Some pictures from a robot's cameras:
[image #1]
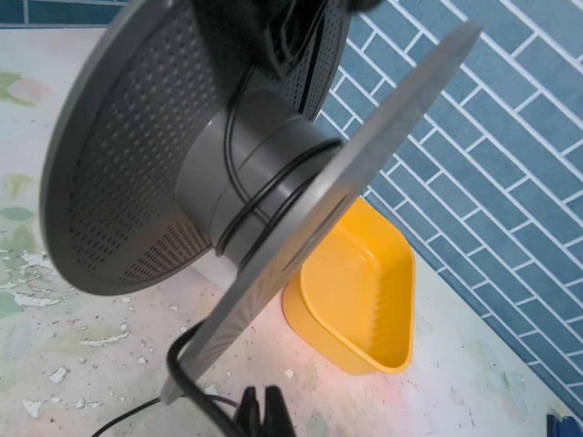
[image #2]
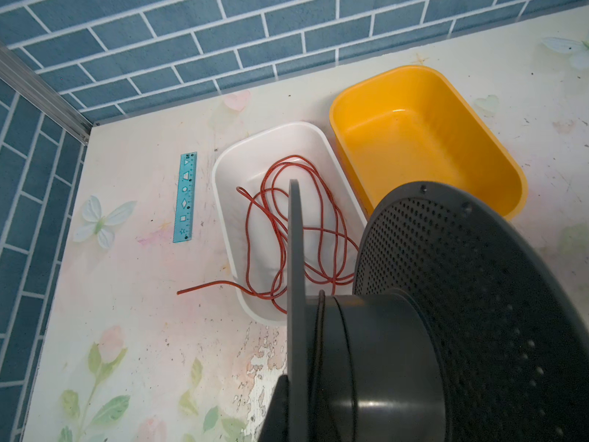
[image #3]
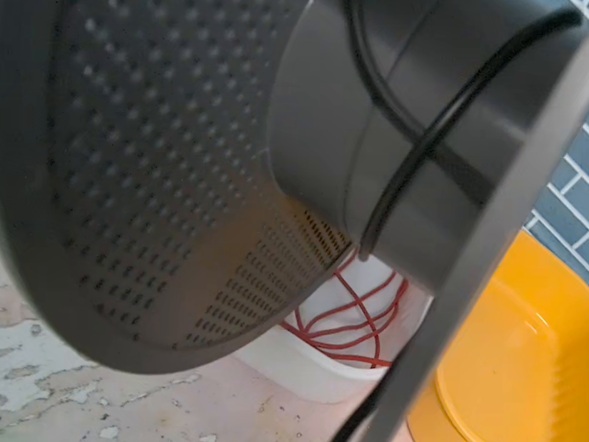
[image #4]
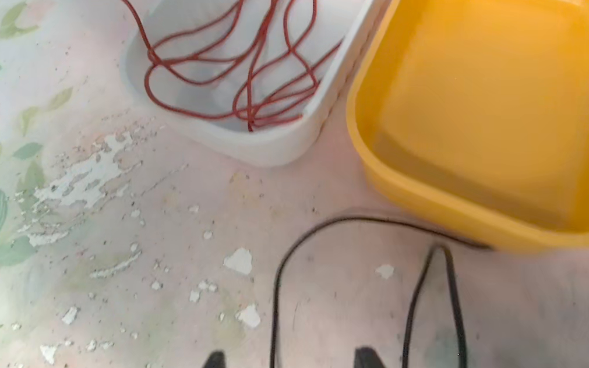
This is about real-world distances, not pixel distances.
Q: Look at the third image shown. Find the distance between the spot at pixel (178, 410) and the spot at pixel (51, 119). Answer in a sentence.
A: The Euclidean distance from the spot at pixel (178, 410) to the spot at pixel (51, 119) measures 24.6 cm.
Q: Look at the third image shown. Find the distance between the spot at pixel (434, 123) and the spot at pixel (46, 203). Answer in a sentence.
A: A straight line from the spot at pixel (434, 123) to the spot at pixel (46, 203) would be 6.8 cm long.
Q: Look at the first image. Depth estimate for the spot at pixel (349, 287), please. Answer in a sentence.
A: Along the camera's viewing axis, the spot at pixel (349, 287) is 47.0 cm out.
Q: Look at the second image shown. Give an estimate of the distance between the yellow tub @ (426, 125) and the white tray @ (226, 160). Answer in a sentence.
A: The direct distance between the yellow tub @ (426, 125) and the white tray @ (226, 160) works out to 30.7 cm.
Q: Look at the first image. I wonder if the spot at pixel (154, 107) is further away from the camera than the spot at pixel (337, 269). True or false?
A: False
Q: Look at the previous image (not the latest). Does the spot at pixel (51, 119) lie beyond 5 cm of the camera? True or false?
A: True
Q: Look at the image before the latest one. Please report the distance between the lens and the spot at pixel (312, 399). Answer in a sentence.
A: Measured from the camera, the spot at pixel (312, 399) is 31.5 cm away.
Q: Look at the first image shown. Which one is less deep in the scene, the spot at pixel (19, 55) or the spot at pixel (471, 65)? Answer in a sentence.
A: Between the spot at pixel (19, 55) and the spot at pixel (471, 65), the one that comes first in depth is the spot at pixel (19, 55).
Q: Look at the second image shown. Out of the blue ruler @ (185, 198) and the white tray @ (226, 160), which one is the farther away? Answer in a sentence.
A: Between the blue ruler @ (185, 198) and the white tray @ (226, 160), the object deeper in the scene is the blue ruler.
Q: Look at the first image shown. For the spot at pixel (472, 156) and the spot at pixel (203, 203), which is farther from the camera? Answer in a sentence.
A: When the spot at pixel (472, 156) and the spot at pixel (203, 203) are compared by camera distance, the farther is the spot at pixel (472, 156).
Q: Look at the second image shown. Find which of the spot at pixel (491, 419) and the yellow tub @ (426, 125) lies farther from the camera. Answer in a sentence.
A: Between the spot at pixel (491, 419) and the yellow tub @ (426, 125), the more distant from the lens is the yellow tub @ (426, 125).
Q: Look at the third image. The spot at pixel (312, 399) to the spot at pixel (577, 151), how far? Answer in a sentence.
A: The spot at pixel (312, 399) and the spot at pixel (577, 151) sit about 44.6 cm from each other.
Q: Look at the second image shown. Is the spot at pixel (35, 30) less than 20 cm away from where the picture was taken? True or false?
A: False
